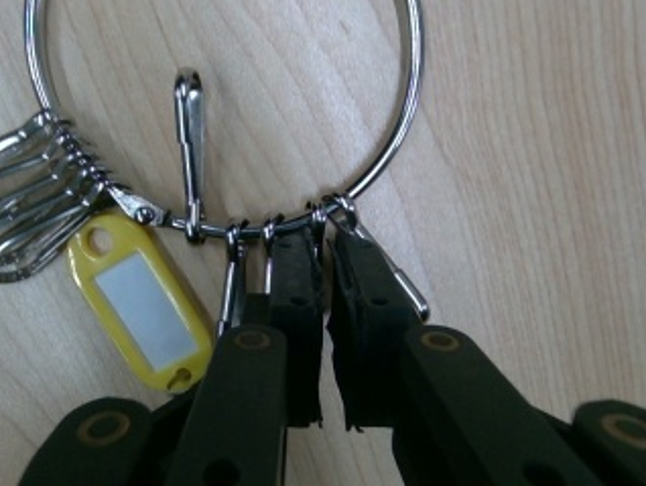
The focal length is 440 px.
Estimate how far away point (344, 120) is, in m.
0.105
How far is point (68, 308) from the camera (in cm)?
10.8
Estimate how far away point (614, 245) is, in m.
0.113
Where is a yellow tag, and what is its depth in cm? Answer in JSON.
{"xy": [151, 320], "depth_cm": 10.8}
